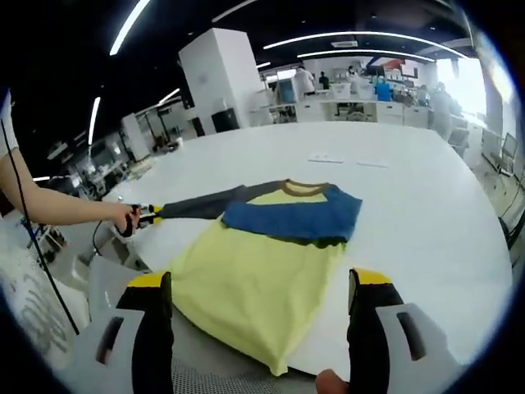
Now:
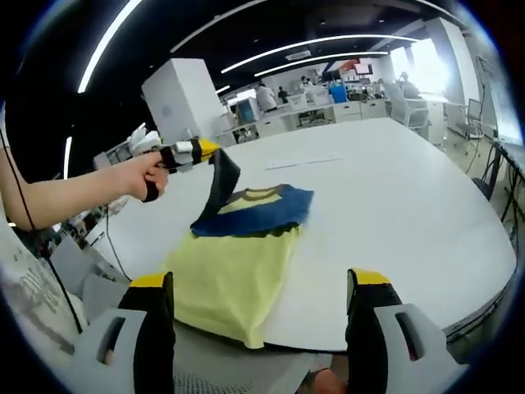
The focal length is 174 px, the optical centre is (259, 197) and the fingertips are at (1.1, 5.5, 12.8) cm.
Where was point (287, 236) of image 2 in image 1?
[332, 252]
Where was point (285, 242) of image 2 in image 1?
[329, 259]
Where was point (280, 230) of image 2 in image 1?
[325, 242]
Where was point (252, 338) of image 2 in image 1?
[280, 367]
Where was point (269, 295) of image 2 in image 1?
[305, 319]
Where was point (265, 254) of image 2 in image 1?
[304, 268]
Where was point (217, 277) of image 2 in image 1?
[246, 284]
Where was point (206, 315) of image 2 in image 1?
[229, 328]
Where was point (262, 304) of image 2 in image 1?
[296, 328]
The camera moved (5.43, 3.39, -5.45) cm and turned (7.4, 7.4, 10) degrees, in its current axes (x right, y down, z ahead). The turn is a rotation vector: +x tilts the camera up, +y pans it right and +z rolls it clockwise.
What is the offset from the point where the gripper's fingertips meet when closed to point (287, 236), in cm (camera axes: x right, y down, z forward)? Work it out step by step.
In image 1: (332, 252)
Lens distortion: too large to triangulate
Depth: about 33.4 cm
Right of the camera: about 5.6 cm
Down from the camera: about 7.7 cm
Offset = (right, down, depth) - fingertips = (5.6, 7.7, 33.4) - (1.1, 5.5, 12.8) = (4.5, 2.2, 20.6) cm
Is that point where the fingertips would close? no
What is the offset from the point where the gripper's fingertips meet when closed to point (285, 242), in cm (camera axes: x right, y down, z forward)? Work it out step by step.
In image 1: (329, 259)
Lens distortion: too large to triangulate
Depth: about 32.2 cm
Right of the camera: about 5.1 cm
Down from the camera: about 8.5 cm
Offset = (right, down, depth) - fingertips = (5.1, 8.5, 32.2) - (1.1, 5.5, 12.8) = (4.0, 3.0, 19.4) cm
Is that point where the fingertips would close? no
